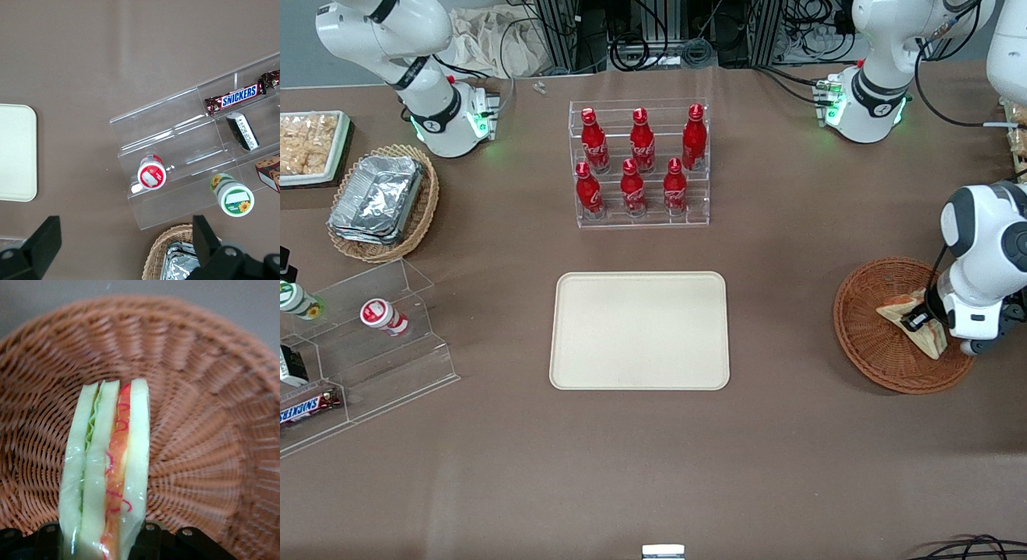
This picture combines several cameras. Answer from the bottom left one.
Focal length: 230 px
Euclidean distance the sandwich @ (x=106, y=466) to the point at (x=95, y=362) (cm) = 10.0
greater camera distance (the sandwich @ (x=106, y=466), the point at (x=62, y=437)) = point at (x=62, y=437)
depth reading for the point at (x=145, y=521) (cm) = 12.2
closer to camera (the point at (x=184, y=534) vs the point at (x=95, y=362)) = point at (x=184, y=534)
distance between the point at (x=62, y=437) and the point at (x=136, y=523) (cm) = 11.8
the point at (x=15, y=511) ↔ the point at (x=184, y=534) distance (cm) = 17.8
